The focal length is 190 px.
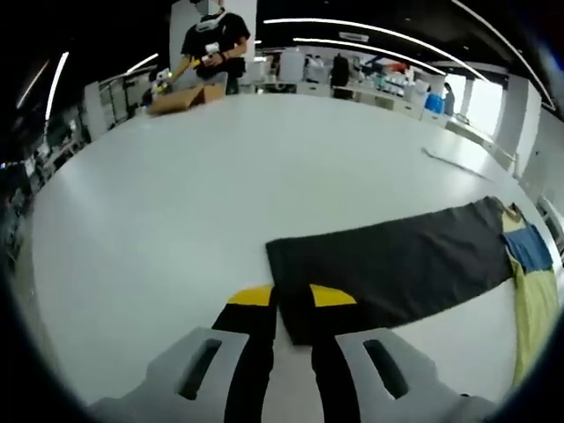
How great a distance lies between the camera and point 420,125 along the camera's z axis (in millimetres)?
616

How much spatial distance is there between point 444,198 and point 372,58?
6.40 meters

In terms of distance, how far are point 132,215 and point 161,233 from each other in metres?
0.08

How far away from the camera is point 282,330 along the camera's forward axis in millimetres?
108

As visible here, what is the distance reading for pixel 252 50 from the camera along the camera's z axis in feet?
7.33

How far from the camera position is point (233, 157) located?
11.24 inches

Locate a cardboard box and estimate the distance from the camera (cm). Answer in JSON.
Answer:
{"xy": [185, 96], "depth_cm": 62.4}

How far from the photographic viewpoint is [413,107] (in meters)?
1.62

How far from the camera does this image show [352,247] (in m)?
0.15

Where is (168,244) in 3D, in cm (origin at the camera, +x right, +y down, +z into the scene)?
(-12.4, 3.7, 16.0)

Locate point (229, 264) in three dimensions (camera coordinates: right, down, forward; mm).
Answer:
(-51, 48, 148)

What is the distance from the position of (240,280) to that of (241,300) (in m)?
0.05

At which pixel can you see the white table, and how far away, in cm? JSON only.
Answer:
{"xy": [203, 176], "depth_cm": 24.5}

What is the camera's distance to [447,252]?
136mm

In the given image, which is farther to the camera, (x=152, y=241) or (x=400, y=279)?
(x=152, y=241)

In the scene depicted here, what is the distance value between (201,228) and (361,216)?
0.17 m

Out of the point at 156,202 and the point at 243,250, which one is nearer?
the point at 243,250

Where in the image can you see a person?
(212, 40)

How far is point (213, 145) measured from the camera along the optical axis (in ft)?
1.07
